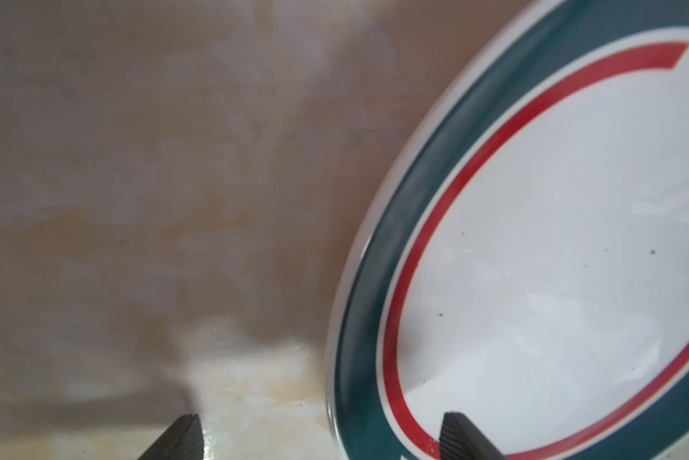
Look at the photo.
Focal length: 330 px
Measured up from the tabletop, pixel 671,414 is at 0.6 inches.
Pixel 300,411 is 0.0 inches above the tabletop.
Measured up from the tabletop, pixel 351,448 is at 0.6 inches.
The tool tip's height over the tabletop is 0.6 inches.
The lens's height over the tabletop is 3.1 inches.
